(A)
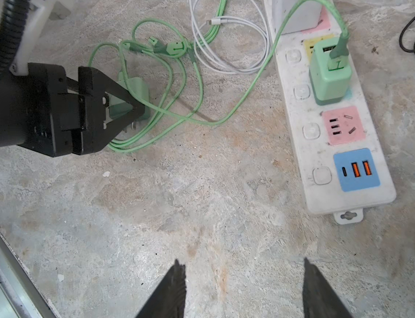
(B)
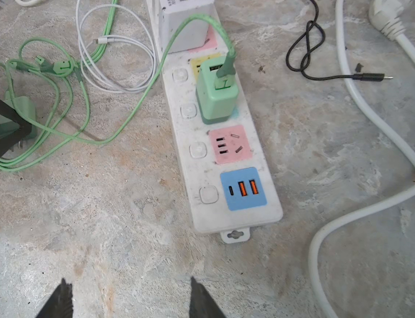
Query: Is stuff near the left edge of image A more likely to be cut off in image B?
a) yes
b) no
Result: a) yes
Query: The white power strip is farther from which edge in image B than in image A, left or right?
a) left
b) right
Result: b) right
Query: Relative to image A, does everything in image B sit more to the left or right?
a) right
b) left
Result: b) left
